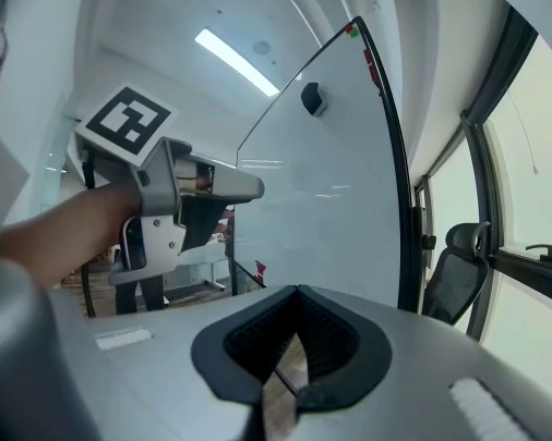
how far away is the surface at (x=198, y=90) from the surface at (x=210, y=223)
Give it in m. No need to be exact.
3.42 m.

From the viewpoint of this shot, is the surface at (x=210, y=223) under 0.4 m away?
Yep.

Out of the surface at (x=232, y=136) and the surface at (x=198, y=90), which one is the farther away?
The surface at (x=232, y=136).

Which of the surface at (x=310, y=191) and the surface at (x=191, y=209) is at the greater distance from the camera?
The surface at (x=310, y=191).

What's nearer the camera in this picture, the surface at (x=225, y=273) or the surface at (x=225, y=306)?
The surface at (x=225, y=306).

